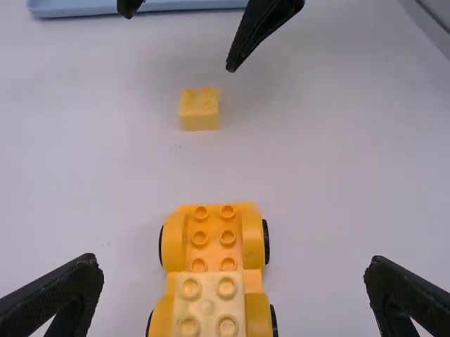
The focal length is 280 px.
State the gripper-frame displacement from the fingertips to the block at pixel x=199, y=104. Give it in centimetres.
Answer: left 2.7 centimetres; up 2.1 centimetres; forward 16.4 centimetres
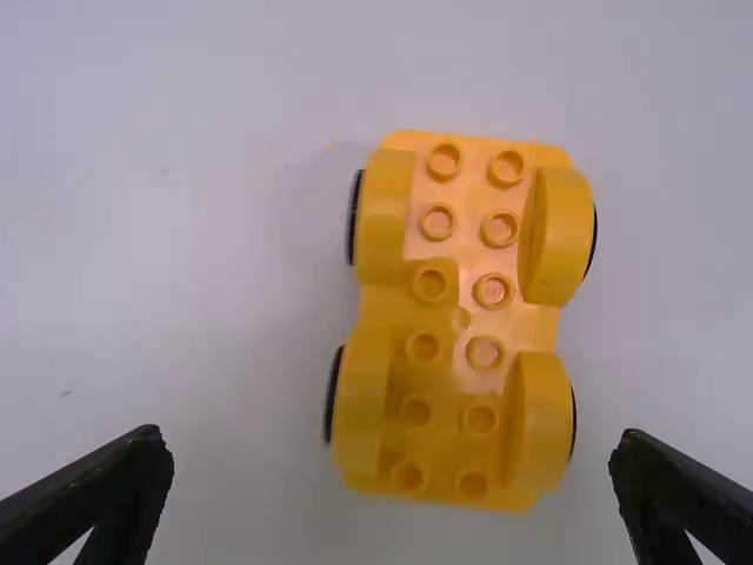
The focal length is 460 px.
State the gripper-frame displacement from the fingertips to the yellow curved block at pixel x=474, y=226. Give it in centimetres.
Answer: right 2.2 centimetres; up 3.6 centimetres; forward 4.0 centimetres
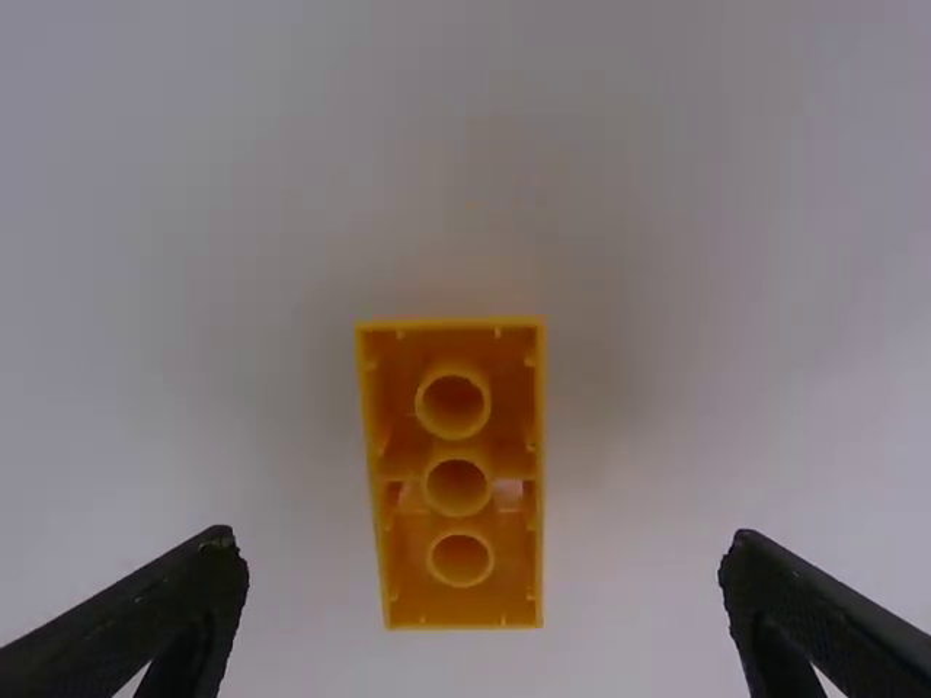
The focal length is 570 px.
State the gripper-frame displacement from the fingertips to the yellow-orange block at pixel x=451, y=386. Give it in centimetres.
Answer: left 0.5 centimetres; up 2.4 centimetres; forward 1.7 centimetres
